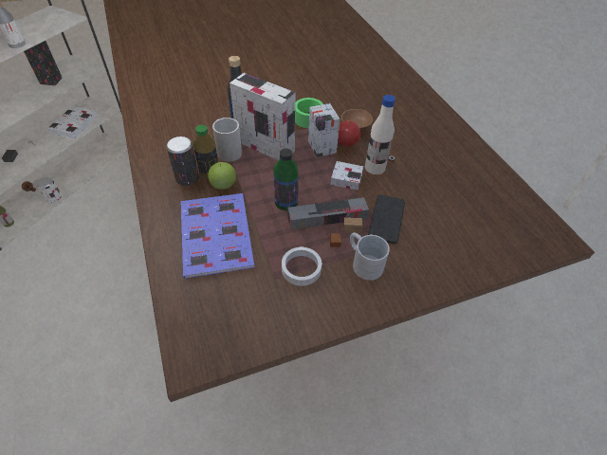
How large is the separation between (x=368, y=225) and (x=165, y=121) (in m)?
0.736

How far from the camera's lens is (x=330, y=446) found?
55.96 inches

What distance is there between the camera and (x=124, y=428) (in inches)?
56.75

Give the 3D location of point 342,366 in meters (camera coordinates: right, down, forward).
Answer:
(0.148, 0.521, 1.599)

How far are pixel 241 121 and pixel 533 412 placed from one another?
55.43 inches

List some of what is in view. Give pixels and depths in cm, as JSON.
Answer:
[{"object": "box", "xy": [323, 130], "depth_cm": 119.4}, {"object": "bottle", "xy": [285, 181], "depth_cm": 104.1}, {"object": "bowl", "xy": [358, 118], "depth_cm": 138.1}]

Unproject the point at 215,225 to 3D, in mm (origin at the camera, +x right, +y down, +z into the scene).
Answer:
(-220, -6, 1071)

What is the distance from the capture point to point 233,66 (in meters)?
1.171

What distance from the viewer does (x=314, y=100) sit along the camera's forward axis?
4.488 feet

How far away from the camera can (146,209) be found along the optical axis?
3.661 ft

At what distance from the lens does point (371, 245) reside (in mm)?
1001

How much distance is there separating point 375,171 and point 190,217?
1.724 ft

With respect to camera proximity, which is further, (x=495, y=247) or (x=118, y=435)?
(x=118, y=435)

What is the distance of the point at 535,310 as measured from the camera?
1.772 m

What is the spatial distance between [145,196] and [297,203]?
16.05 inches

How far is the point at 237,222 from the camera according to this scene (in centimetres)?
107.9

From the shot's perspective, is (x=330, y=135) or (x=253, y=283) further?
(x=330, y=135)

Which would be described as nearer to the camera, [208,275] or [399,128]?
[208,275]
